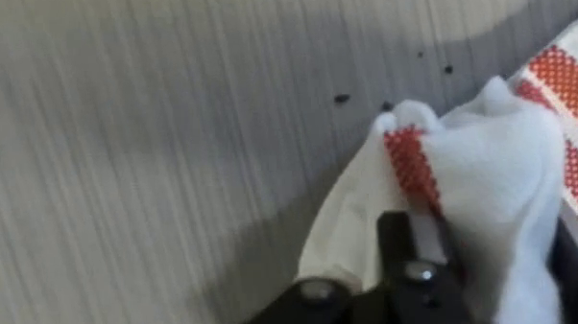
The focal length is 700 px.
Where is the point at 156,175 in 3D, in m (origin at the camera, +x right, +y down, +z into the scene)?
(-0.035, 0.004, 0.192)

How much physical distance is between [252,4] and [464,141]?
7.0 centimetres

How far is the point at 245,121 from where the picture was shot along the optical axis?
189 mm

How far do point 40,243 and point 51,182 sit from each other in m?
0.017

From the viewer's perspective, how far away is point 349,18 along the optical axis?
184 mm

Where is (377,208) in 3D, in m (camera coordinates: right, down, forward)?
(0.021, 0.011, 0.161)

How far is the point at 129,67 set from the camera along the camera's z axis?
7.32 inches

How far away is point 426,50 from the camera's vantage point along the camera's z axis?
0.186 metres

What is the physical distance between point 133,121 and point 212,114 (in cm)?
2.0

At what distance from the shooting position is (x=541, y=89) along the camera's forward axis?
6.75 inches

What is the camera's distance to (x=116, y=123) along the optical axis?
189 mm

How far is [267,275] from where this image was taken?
0.651ft

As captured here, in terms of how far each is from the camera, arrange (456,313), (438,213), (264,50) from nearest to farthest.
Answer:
(456,313), (438,213), (264,50)

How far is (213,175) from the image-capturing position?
0.192 m

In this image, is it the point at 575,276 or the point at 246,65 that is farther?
the point at 246,65

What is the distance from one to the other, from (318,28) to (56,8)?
0.066 meters

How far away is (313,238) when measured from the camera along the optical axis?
17.9cm

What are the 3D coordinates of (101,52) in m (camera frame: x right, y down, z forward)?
(-0.047, -0.028, 0.185)

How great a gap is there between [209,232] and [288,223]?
22 mm

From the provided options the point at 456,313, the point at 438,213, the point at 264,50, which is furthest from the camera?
the point at 264,50

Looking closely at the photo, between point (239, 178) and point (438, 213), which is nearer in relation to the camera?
point (438, 213)

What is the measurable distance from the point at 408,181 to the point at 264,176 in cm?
5.2

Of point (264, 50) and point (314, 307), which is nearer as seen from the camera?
point (314, 307)
